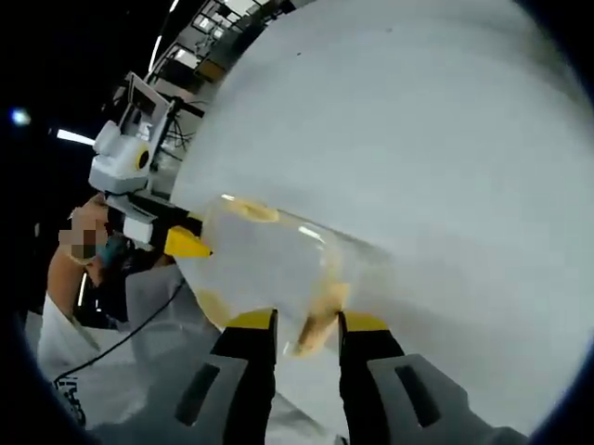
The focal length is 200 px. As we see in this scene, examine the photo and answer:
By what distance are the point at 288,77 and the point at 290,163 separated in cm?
23.1

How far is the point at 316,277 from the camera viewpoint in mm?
202

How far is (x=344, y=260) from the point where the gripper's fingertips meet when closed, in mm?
70

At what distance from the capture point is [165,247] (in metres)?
0.151

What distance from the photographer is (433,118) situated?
5.92 inches

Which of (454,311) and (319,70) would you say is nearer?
(454,311)

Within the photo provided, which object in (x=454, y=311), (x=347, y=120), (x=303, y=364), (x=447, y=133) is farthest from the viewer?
(x=347, y=120)

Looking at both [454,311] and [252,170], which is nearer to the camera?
[454,311]

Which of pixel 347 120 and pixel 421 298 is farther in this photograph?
pixel 347 120

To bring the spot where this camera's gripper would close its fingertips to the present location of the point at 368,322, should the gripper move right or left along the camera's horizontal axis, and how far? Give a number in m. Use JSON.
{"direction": "right", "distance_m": 0.022}

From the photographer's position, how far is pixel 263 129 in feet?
1.046

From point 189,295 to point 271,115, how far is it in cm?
43.0

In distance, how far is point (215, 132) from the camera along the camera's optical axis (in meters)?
0.470

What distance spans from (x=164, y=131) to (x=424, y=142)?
810 mm

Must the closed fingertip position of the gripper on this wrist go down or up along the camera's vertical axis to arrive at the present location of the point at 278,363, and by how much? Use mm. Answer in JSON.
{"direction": "down", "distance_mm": 122}

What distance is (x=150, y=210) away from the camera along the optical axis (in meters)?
0.190

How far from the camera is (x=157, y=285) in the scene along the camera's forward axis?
1.265 ft

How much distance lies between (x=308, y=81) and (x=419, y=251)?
0.320m

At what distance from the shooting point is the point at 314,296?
0.199 m

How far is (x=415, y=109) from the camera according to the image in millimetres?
164

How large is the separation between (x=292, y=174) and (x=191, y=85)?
556.8 centimetres

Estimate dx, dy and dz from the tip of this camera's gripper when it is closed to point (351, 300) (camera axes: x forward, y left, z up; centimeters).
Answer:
(4.7, -3.4, -1.6)

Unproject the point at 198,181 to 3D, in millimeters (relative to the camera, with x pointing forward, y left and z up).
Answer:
(459, 281, 120)

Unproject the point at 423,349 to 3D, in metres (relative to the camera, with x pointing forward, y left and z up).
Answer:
(0.123, -0.104, -0.107)

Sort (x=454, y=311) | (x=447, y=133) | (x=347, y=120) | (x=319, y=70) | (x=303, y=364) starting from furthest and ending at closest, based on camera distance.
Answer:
1. (x=319, y=70)
2. (x=347, y=120)
3. (x=303, y=364)
4. (x=447, y=133)
5. (x=454, y=311)

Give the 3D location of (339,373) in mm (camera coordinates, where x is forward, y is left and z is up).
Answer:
(162, -37, -154)

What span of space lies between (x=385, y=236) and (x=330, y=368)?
14.9 cm
